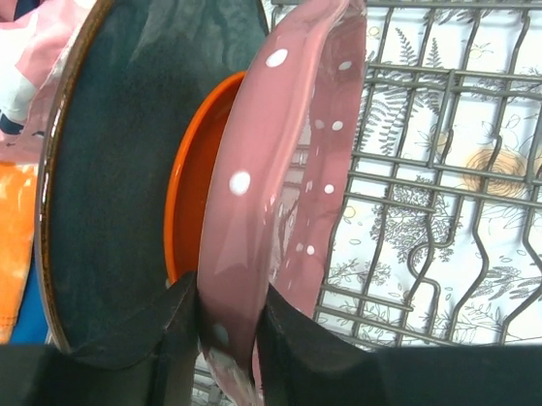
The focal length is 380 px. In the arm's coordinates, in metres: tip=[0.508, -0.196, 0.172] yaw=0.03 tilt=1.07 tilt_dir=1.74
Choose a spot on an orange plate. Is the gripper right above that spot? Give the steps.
Orange plate: at (193, 165)
Spot straight below the gripper: (224, 282)
Gap right in the image ≈ -0.016 m
Gap up in the image ≈ 0.053 m
Image right, in the arm's axes = (cos(yaw), sin(yaw)) = (cos(0.03), sin(0.03)) = (1.000, 0.030)
Image up, in the arm's axes = (-sin(yaw), cos(yaw)) = (-0.030, 1.000)
Move = gap right × image right + gap up × image up = -0.016 × (1.000, 0.030) + 0.053 × (-0.030, 1.000) = (-0.018, 0.053) m
Goal = tip + move = (0.508, -0.196) + (-0.018, 0.053) = (0.490, -0.143) m
Distance to move = √((-0.018)² + 0.053²) = 0.056 m
Lined up (within 0.02 m)? 0.056 ≥ 0.02, so no
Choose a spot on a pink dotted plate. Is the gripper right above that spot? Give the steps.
Pink dotted plate: at (275, 198)
Spot straight below the gripper: (224, 282)
Gap right in the image ≈ 0.027 m
Gap up in the image ≈ 0.020 m
Image right, in the arm's axes = (cos(yaw), sin(yaw)) = (cos(0.03), sin(0.03)) = (1.000, 0.030)
Image up, in the arm's axes = (-sin(yaw), cos(yaw)) = (-0.030, 1.000)
Move = gap right × image right + gap up × image up = 0.027 × (1.000, 0.030) + 0.020 × (-0.030, 1.000) = (0.026, 0.021) m
Goal = tip + move = (0.508, -0.196) + (0.026, 0.021) = (0.534, -0.175) m
Distance to move = √(0.026² + 0.021²) = 0.033 m
Lined up (within 0.02 m)? 0.033 ≥ 0.02, so no
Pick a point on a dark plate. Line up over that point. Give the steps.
Dark plate: at (148, 58)
Spot straight below the gripper: (224, 282)
Gap right in the image ≈ -0.017 m
Gap up in the image ≈ 0.075 m
Image right, in the arm's axes = (cos(yaw), sin(yaw)) = (cos(0.03), sin(0.03)) = (1.000, 0.030)
Image up, in the arm's axes = (-sin(yaw), cos(yaw)) = (-0.030, 1.000)
Move = gap right × image right + gap up × image up = -0.017 × (1.000, 0.030) + 0.075 × (-0.030, 1.000) = (-0.019, 0.074) m
Goal = tip + move = (0.508, -0.196) + (-0.019, 0.074) = (0.489, -0.122) m
Distance to move = √((-0.019)² + 0.074²) = 0.076 m
Lined up to begin with (within 0.02 m)? 0.076 ≥ 0.02, so no
